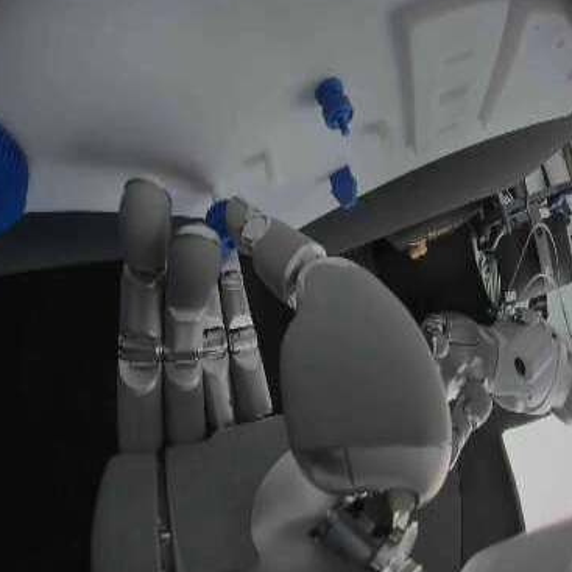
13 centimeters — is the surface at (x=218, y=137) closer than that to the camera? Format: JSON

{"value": true}

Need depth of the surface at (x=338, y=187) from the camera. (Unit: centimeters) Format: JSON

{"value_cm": 15.8}

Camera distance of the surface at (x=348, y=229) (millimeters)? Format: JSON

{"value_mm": 400}

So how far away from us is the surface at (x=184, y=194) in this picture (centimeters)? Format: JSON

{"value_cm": 12.2}

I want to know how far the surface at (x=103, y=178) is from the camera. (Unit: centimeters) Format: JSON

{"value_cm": 7.7}

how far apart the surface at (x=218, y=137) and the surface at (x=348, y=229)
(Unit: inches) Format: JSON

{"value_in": 13.6}

